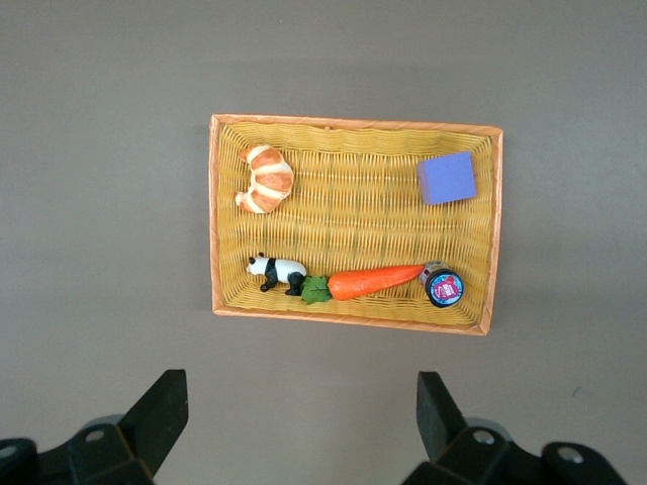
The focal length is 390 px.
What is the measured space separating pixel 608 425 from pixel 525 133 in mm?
473

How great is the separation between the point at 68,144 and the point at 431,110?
1.868 feet

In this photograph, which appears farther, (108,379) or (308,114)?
(108,379)

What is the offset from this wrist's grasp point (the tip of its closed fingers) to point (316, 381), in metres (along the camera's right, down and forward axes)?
(-0.006, 0.156, 0.471)

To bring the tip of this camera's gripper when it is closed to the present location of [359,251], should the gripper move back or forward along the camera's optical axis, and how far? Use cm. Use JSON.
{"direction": "forward", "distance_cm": 43.9}

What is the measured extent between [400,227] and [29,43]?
64.2 centimetres

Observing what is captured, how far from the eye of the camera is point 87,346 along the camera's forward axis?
2.155ft

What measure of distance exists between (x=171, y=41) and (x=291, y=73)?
191mm

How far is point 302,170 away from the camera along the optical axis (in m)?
0.597

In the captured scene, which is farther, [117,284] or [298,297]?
[117,284]

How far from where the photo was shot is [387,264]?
1.975 ft

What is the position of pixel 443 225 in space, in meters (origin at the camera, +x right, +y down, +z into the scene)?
(0.175, -0.032, 0.588)

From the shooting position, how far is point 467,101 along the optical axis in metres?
0.569

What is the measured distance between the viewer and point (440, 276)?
51.1cm

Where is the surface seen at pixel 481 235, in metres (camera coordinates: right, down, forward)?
(0.218, -0.015, 0.550)

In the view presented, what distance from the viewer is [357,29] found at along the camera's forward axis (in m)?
0.569

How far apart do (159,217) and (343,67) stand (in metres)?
0.368

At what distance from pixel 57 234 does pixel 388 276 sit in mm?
541

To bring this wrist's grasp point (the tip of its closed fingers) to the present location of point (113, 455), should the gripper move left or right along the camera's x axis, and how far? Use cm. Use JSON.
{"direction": "left", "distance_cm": 4.3}

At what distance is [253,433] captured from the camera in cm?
65.4

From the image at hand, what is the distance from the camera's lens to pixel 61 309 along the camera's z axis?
2.142 feet

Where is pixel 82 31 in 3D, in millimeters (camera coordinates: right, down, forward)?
(-376, -331, 598)

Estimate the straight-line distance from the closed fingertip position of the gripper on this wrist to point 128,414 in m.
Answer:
0.069

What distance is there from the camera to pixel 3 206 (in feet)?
2.096
